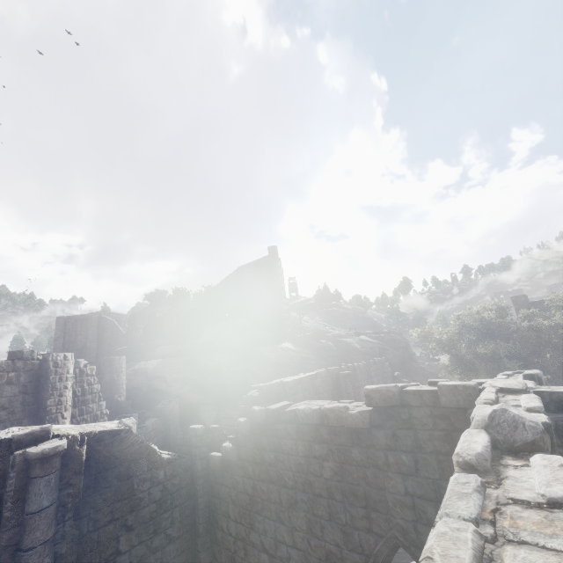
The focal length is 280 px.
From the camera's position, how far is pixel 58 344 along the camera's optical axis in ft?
121

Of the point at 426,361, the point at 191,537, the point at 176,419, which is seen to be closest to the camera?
the point at 191,537

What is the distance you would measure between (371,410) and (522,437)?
4.10 meters

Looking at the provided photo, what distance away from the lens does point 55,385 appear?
1289 centimetres

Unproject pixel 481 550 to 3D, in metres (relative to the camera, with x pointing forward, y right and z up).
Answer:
(1.38, 0.98, -1.32)

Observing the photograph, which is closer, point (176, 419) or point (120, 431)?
point (120, 431)

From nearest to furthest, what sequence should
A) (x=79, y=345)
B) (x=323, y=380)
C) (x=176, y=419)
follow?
1. (x=323, y=380)
2. (x=176, y=419)
3. (x=79, y=345)

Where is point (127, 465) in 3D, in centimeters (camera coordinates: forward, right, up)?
(823, -452, -539)

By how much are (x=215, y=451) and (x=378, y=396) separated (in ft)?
23.0

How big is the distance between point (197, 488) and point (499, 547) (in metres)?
10.3

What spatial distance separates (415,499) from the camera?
5496mm

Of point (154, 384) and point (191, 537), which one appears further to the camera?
point (154, 384)

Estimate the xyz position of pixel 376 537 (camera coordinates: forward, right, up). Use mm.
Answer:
(5863, 1988, -5323)

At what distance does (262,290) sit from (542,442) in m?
35.2

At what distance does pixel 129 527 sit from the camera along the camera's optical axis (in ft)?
25.7

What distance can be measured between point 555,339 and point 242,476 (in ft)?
82.8

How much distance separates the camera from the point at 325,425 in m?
6.84

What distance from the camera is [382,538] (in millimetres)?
5793

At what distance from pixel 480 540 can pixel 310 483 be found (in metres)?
6.73

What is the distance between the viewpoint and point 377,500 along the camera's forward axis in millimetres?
5949

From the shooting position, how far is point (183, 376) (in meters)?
26.8

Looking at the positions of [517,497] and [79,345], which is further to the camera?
[79,345]

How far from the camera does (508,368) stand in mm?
20688
